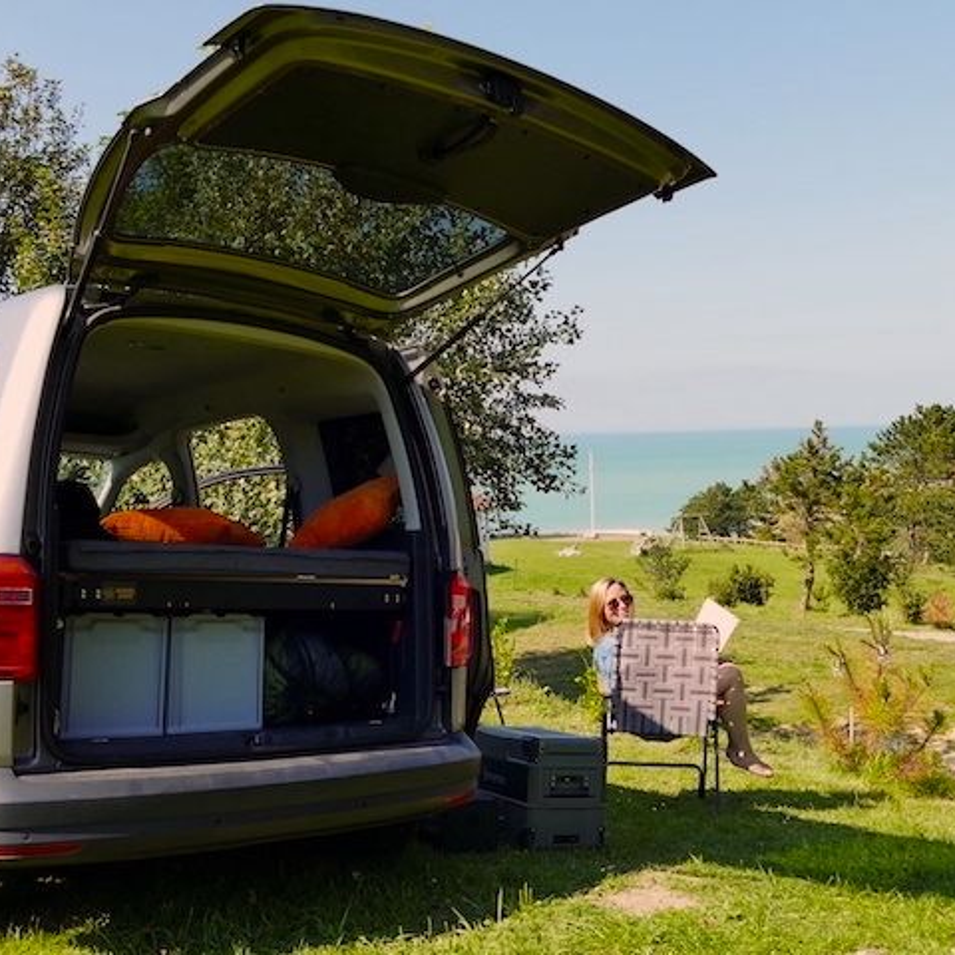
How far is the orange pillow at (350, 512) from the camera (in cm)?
477.0
